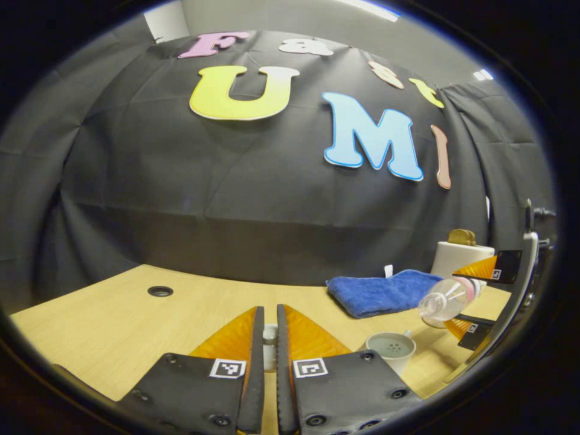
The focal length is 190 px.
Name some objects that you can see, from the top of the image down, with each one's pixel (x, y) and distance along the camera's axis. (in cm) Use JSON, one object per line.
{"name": "yellow letter U", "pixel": [210, 98], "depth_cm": 45.6}
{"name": "blue letter M", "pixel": [351, 120], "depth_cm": 49.3}
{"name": "blue towel", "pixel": [361, 297], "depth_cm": 34.7}

